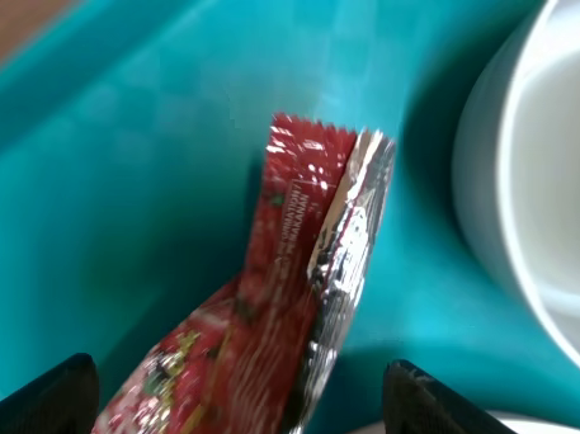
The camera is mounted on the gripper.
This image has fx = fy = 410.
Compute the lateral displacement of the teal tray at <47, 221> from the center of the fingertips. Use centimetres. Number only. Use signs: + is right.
-6.4

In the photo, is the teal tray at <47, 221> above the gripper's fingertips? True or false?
True

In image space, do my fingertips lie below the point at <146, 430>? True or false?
False

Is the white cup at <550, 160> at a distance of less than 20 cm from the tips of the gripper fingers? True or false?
True

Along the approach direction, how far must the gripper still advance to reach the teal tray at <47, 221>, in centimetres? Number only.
5.3

